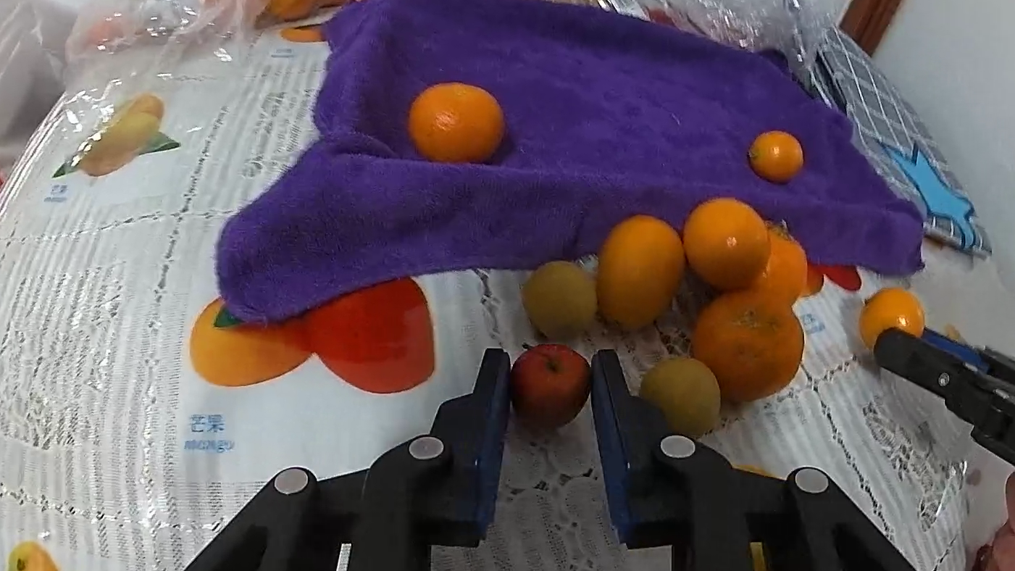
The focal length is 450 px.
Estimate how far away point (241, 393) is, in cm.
10.4
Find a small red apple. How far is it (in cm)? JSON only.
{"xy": [549, 385], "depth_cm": 11.5}
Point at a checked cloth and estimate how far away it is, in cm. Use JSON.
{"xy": [882, 109], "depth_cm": 39.2}
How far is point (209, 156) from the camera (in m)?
0.162
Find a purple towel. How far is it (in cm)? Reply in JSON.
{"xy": [600, 88], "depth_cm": 27.8}
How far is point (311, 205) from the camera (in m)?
0.121
